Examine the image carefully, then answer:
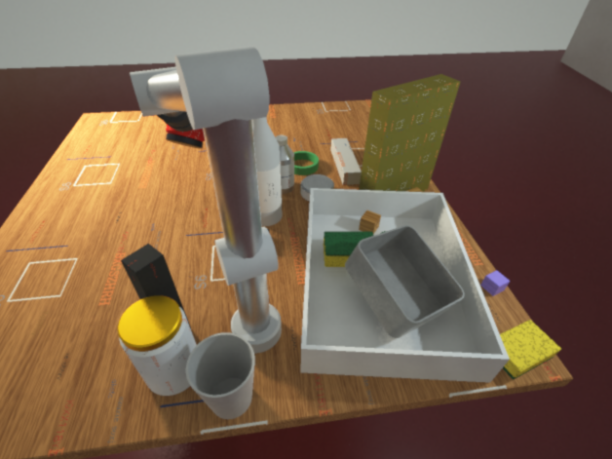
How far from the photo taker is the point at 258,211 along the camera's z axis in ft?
1.399

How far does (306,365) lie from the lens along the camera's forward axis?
550 mm

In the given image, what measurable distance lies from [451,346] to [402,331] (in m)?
0.102

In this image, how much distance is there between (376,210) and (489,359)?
16.25 inches

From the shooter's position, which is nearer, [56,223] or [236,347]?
[236,347]

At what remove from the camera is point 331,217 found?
0.845 m

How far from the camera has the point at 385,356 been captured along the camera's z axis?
1.701 feet

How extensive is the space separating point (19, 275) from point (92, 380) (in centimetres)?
31.9

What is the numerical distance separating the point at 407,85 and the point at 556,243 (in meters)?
1.992

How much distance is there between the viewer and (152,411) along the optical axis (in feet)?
1.700

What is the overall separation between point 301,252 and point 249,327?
237mm

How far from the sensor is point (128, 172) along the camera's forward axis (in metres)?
0.978

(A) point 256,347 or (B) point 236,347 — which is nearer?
(B) point 236,347

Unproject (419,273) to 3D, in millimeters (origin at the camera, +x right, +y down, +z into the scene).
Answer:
(219, 85, 685)

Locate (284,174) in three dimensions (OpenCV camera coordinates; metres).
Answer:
(-0.055, -0.136, 0.879)

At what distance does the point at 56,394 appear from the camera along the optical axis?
1.753 ft

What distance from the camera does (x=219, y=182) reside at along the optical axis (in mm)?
379

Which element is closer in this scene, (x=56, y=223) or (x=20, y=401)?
(x=20, y=401)

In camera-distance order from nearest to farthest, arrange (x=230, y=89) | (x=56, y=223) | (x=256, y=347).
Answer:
(x=230, y=89)
(x=256, y=347)
(x=56, y=223)

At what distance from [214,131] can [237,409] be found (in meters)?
0.377

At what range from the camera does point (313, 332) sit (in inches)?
24.25

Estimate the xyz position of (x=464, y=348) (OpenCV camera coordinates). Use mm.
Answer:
(268, 201, 599)

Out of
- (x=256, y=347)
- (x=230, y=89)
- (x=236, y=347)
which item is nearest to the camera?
(x=230, y=89)
